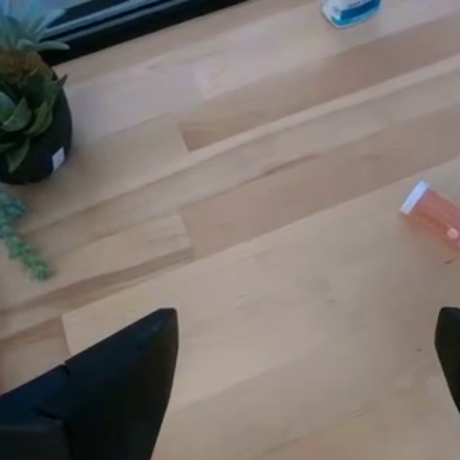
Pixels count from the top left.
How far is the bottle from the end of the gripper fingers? about 262 millimeters
